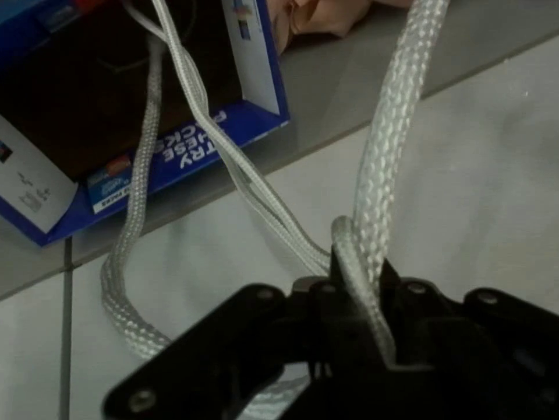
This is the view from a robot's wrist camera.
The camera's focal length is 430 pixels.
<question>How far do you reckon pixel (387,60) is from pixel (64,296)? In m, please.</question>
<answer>0.399 m.</answer>
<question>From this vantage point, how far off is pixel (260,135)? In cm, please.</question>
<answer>36.3 cm.</answer>
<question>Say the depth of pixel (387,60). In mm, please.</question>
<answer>474 mm.</answer>
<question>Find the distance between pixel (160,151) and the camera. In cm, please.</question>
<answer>39.5 cm.</answer>
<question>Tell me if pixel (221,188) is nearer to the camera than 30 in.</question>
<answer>Yes.</answer>
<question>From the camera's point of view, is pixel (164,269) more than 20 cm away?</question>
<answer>Yes.</answer>
